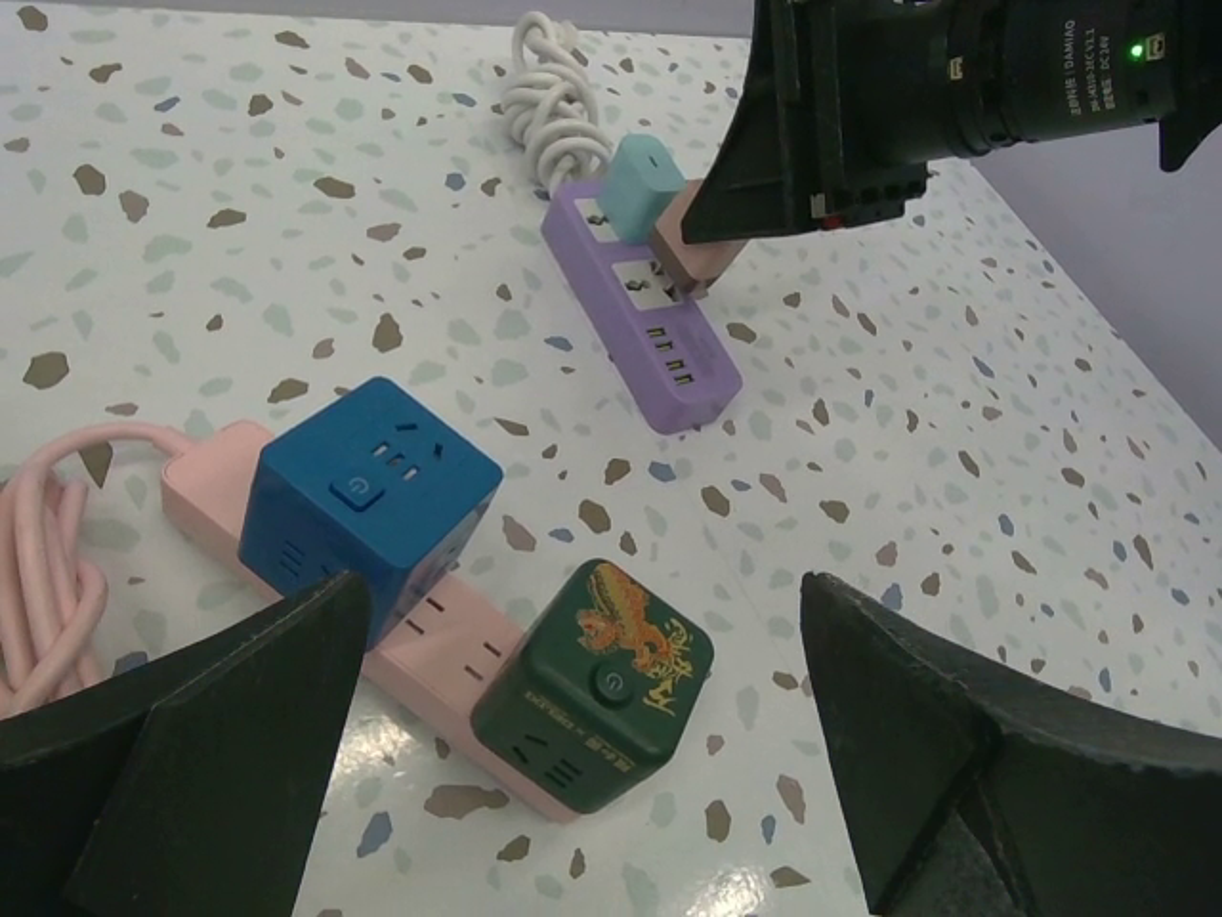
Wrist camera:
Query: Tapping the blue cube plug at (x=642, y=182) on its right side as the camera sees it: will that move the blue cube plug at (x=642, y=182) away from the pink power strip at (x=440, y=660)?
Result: No
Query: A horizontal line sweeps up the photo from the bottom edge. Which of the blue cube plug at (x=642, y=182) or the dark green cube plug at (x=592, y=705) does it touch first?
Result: The dark green cube plug
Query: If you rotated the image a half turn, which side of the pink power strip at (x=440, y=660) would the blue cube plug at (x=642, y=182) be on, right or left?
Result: Left
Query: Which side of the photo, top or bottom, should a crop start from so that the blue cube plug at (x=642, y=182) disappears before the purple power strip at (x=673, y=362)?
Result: Top
